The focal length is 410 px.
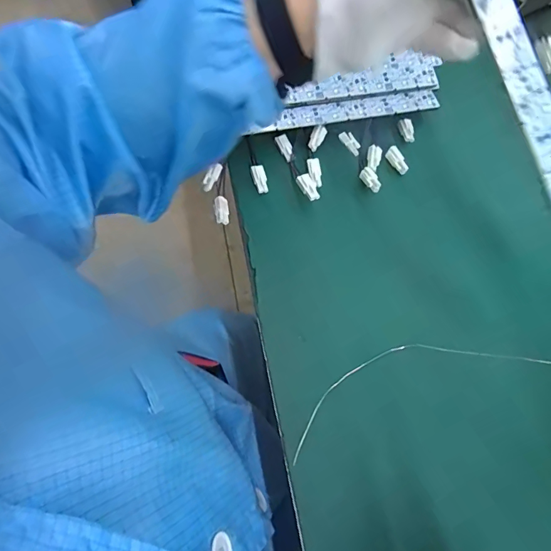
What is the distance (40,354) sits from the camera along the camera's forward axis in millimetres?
194

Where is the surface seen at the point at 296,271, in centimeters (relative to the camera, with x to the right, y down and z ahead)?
(1.9, -0.3, 35.8)

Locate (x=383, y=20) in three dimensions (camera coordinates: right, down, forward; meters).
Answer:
(0.066, -0.156, 0.244)

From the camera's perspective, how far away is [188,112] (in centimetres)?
25.0

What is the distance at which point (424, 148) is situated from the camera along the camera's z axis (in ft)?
1.171

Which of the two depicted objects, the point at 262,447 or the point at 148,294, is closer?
the point at 262,447

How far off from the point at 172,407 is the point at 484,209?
0.937 feet

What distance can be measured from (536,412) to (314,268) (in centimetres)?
19.7

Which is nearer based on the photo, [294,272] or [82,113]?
[82,113]

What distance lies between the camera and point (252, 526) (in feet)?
0.912

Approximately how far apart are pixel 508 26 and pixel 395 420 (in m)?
0.275

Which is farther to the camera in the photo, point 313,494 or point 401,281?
point 401,281

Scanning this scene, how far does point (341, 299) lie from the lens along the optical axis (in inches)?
14.13

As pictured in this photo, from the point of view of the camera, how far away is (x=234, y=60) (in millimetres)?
237

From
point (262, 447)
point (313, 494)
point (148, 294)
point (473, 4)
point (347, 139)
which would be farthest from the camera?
point (148, 294)

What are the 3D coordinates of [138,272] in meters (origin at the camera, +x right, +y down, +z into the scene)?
(-0.400, -0.010, 1.237)

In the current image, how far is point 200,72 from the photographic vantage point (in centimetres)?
23.1

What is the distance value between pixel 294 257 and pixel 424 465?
188 millimetres

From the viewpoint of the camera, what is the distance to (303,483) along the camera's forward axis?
0.307 metres

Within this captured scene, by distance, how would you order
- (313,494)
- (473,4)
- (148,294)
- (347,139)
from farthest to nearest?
(148,294)
(347,139)
(313,494)
(473,4)

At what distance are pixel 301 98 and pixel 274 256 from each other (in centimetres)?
14.5

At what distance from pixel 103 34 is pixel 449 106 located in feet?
0.940

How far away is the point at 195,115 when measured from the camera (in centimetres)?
25.4
